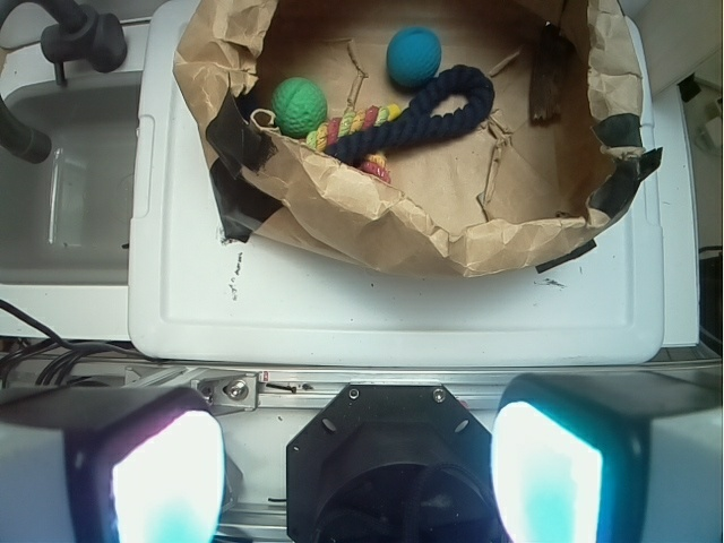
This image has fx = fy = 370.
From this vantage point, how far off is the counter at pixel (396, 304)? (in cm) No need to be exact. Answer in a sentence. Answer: Looking through the camera, the counter at pixel (396, 304) is about 28cm away.
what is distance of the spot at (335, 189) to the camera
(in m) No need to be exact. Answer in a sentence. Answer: The estimated depth of the spot at (335, 189) from the camera is 0.18m.
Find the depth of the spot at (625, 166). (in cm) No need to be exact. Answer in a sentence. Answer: Seen from the camera, the spot at (625, 166) lies at a depth of 18cm.
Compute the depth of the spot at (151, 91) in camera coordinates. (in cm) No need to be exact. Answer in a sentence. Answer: The estimated depth of the spot at (151, 91) from the camera is 30cm.
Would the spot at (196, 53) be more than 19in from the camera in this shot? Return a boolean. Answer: false
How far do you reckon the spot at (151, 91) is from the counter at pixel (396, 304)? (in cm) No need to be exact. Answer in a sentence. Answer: The 3D distance between the spot at (151, 91) and the counter at pixel (396, 304) comes to 27cm.
